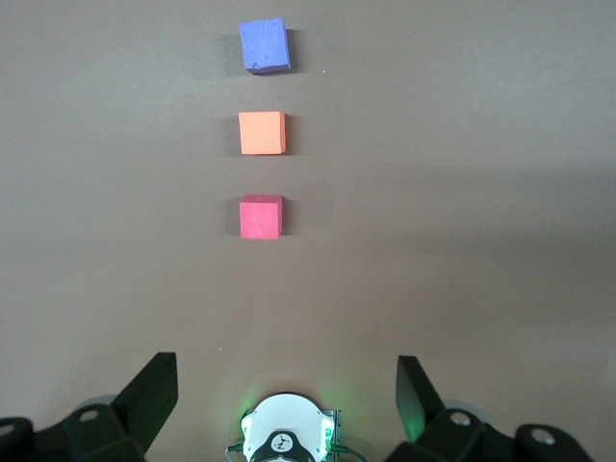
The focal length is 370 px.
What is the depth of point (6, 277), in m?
0.693
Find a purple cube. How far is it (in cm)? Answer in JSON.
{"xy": [265, 45], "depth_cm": 51.4}
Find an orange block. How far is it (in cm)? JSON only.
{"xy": [263, 133], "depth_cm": 54.1}
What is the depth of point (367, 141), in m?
0.604
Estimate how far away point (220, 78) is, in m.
0.583
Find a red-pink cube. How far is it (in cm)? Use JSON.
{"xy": [261, 217], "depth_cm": 58.5}
